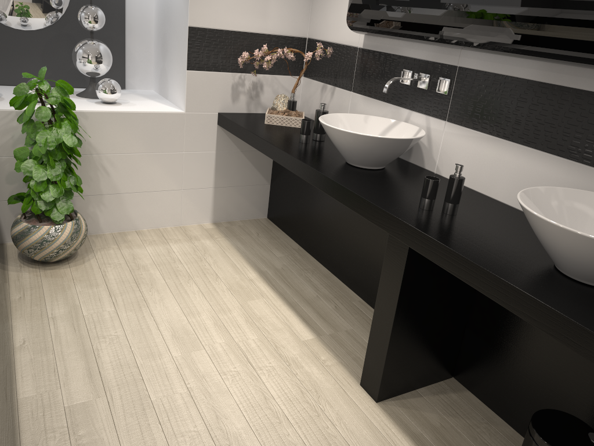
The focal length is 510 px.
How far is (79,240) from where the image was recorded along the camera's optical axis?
306 centimetres

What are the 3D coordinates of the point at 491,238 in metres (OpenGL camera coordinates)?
(0.73, -0.12, -1.94)

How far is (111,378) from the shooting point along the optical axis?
2221mm

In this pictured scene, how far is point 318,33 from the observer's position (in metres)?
3.63

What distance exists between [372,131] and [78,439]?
6.71 ft

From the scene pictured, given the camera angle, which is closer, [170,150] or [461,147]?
[461,147]

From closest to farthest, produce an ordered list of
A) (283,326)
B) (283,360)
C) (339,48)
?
(283,360) < (283,326) < (339,48)

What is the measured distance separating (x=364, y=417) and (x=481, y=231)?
92 centimetres

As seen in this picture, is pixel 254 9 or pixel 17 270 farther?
pixel 254 9

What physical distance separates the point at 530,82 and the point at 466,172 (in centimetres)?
53

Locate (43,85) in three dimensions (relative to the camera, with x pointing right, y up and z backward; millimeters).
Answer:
(-1374, 656, -2790)

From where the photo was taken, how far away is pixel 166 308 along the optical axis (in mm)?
2773

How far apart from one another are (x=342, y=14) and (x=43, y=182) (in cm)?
211

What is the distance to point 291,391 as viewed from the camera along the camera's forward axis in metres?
2.27

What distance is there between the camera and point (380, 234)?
290 centimetres

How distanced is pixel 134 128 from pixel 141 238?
748 millimetres

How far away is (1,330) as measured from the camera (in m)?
2.44

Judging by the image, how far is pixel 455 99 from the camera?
259 cm

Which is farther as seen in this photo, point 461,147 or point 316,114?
point 316,114

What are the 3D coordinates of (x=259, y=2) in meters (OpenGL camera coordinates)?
(-0.26, 1.38, -3.49)

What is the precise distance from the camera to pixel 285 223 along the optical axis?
3880 mm

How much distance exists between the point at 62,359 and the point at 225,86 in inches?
81.3

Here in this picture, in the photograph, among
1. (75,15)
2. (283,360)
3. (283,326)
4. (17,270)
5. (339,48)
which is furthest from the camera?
(75,15)
